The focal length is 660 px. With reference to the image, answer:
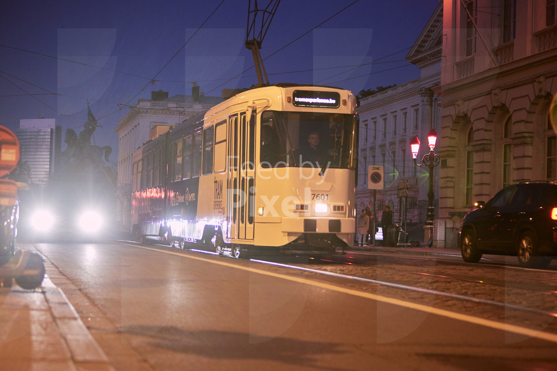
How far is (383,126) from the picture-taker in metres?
58.8

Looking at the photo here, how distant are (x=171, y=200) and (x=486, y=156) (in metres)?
13.1

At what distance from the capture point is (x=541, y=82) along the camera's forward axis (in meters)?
22.6

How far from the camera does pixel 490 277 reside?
10883 mm

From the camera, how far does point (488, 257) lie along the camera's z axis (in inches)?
772

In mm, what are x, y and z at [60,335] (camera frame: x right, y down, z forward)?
(-1715, 1181, 5164)

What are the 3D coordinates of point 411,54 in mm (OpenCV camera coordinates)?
(9983, -9816, 49125)

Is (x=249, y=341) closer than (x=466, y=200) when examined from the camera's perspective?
Yes

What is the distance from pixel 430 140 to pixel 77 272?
1825cm

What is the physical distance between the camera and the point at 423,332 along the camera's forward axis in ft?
18.1

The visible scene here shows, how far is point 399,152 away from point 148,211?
35991 mm

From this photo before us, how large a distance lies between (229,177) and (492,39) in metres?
15.9

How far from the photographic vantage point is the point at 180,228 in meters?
18.7

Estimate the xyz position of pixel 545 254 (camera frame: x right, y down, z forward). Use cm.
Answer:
(537, 138, 1320)

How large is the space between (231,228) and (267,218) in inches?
59.6

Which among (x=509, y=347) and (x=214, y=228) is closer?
(x=509, y=347)

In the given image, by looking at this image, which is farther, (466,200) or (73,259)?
(466,200)

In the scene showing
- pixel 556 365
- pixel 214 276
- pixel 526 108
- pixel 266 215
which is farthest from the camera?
pixel 526 108

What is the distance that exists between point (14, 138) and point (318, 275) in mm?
5273

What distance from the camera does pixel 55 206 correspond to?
34.4m

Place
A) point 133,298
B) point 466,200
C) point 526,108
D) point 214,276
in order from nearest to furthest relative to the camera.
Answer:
1. point 133,298
2. point 214,276
3. point 526,108
4. point 466,200

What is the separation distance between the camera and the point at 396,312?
6484mm

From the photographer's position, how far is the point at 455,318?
20.5 feet
